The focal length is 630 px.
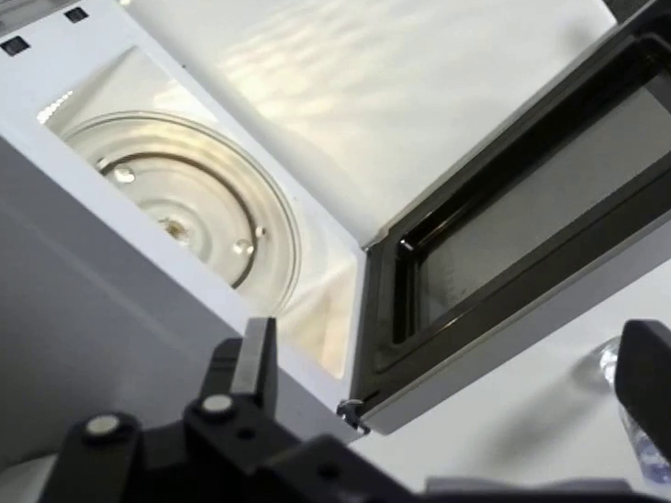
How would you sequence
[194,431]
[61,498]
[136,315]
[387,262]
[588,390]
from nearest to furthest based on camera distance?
[61,498], [194,431], [136,315], [387,262], [588,390]

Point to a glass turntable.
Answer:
[203, 202]

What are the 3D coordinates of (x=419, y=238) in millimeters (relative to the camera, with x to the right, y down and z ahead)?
(78, -12, 587)

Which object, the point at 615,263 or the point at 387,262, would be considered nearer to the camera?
the point at 615,263

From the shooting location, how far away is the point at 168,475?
109 mm

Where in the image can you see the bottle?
[647,449]

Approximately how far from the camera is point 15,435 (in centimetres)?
49.9

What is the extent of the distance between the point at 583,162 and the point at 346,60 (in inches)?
8.75

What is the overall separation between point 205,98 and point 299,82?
8.6cm

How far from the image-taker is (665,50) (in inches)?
17.34

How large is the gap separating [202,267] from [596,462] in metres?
0.629

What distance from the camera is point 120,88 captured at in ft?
1.783

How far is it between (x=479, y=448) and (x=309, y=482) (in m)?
0.780

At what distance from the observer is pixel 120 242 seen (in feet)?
1.236

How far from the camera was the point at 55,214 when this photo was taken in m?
0.370

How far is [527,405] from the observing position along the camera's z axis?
76.4 centimetres

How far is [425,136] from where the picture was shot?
0.590 meters

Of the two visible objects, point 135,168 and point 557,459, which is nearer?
point 135,168

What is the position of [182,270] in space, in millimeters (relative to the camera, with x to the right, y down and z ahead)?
(-98, 12, 400)
